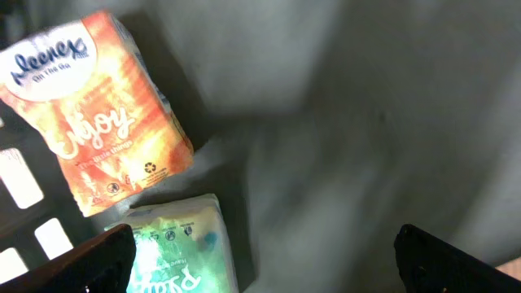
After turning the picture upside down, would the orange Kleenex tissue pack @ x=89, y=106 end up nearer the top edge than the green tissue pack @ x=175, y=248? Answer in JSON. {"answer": "no"}
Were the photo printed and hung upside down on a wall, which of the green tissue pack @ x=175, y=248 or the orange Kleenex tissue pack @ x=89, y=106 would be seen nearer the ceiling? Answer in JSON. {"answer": "the green tissue pack"}
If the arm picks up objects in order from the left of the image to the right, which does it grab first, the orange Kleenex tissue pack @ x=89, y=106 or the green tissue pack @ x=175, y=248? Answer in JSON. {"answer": "the orange Kleenex tissue pack"}
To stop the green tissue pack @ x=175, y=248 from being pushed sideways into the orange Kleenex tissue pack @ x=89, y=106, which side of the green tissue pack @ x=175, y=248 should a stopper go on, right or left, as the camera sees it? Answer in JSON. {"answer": "left"}
